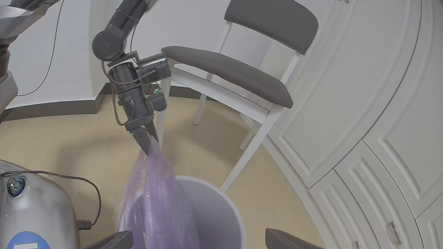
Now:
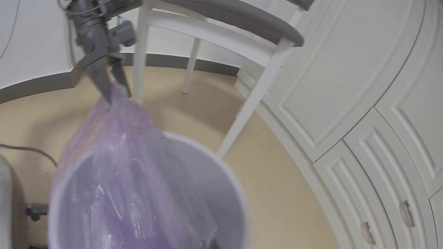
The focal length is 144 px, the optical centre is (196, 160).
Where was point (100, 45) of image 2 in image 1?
[140, 111]
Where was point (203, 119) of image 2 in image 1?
[212, 150]
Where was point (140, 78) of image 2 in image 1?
[162, 120]
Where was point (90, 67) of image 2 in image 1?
[135, 131]
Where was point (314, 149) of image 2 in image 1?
[309, 176]
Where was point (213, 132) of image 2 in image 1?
[220, 162]
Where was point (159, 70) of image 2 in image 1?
[173, 101]
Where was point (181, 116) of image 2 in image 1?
[193, 147]
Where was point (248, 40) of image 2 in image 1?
[250, 103]
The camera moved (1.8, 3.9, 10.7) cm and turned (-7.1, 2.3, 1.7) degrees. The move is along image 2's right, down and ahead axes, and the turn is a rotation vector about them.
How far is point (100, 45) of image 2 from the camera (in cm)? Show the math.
Same point in image 1: (140, 111)
Lens distortion: too large to triangulate
Estimated depth ~ 14.8 cm
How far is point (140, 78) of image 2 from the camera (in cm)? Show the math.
Same point in image 1: (162, 120)
Lens distortion: too large to triangulate
Estimated depth ~ 38.8 cm
